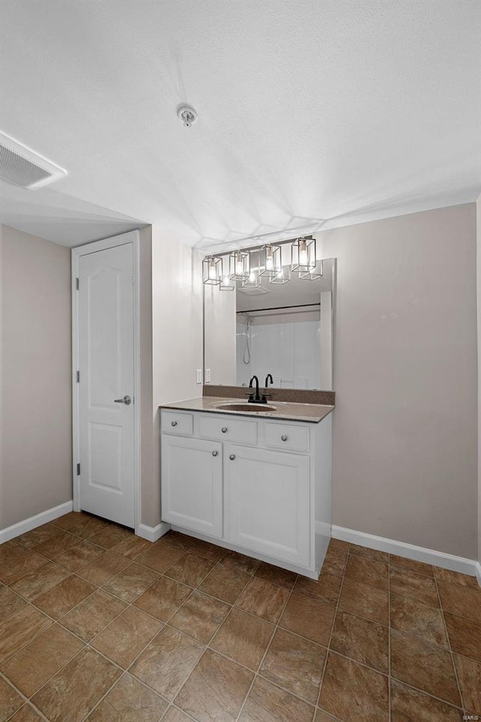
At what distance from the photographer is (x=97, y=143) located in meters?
1.44

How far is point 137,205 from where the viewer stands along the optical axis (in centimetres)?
201

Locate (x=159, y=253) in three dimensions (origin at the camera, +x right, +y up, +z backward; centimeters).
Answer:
(-60, 79, -234)

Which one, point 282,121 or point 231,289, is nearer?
point 282,121

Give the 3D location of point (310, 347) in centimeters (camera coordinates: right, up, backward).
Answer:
(54, 11, -243)

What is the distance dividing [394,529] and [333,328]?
56.5 inches

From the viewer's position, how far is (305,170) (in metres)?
1.65

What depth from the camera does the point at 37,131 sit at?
1353 mm

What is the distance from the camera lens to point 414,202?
197 cm

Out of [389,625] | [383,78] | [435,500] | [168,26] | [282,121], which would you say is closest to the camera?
[168,26]

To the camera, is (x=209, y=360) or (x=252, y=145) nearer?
(x=252, y=145)

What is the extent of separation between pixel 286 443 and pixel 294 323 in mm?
1000

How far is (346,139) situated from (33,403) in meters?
2.70

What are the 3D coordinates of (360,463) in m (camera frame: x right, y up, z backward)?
(0.85, -0.73, -2.25)

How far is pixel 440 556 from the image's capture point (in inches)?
78.9

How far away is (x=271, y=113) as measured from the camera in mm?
1276

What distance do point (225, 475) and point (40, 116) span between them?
204 cm

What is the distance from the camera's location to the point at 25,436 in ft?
8.00

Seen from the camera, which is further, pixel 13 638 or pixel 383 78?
pixel 13 638

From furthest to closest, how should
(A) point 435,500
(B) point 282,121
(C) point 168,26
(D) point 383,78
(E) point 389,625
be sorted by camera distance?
(A) point 435,500 → (E) point 389,625 → (B) point 282,121 → (D) point 383,78 → (C) point 168,26

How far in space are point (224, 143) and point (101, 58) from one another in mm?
563

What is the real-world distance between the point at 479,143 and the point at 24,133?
2018mm

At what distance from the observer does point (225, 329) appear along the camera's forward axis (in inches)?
110
